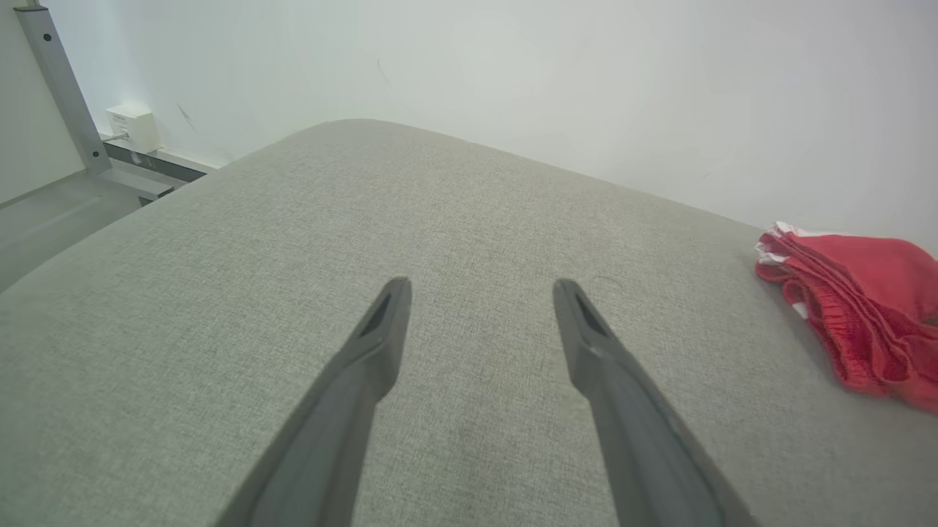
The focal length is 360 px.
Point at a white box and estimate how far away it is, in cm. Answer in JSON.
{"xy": [132, 126], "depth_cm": 74.7}
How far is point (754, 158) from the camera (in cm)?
55.3
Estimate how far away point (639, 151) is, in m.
0.587
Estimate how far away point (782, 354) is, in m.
0.235
